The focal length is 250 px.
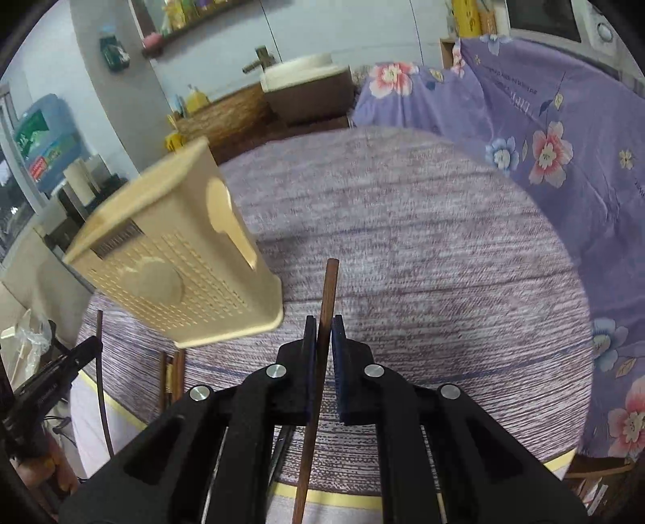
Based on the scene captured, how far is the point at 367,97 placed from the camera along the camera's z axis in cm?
53.7

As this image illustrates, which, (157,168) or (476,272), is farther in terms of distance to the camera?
(476,272)

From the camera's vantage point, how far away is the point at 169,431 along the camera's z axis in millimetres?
45

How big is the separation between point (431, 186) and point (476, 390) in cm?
23.8

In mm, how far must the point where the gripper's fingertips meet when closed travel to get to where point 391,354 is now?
72

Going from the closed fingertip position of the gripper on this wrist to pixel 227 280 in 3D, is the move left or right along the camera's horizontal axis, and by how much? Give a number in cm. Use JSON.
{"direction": "left", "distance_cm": 6.6}

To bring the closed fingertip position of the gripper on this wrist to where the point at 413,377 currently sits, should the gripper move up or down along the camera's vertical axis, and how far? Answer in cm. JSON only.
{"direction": "down", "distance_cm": 4.7}

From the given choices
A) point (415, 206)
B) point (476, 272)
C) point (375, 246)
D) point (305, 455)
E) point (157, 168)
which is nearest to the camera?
point (305, 455)

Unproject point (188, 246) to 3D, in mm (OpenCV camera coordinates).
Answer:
(-79, -8, 129)

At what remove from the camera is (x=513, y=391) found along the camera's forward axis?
118 millimetres

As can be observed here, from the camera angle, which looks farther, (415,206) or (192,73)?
(192,73)

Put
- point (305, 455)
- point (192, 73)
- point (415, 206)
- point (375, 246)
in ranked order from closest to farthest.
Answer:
point (305, 455) < point (375, 246) < point (415, 206) < point (192, 73)

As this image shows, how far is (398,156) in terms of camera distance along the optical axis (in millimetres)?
343

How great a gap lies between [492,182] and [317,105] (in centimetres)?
47.0

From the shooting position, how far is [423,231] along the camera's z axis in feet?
0.782

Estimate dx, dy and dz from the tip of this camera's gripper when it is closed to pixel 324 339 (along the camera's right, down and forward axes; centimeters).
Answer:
(0.0, 0.4, -0.9)

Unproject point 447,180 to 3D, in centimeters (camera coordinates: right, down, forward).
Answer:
(15.9, -10.2, 27.9)

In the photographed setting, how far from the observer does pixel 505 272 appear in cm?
17.9

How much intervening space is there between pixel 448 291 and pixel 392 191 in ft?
0.505

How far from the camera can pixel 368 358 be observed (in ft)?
0.274

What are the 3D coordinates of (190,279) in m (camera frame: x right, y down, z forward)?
(-0.090, 0.013, 0.151)

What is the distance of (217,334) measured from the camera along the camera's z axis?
0.213 metres

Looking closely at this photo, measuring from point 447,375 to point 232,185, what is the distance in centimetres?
45.0

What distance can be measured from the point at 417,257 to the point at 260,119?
697 mm

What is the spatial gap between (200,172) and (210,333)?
15.0 cm

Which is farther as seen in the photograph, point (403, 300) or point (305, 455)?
point (403, 300)

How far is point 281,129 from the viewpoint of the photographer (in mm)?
613
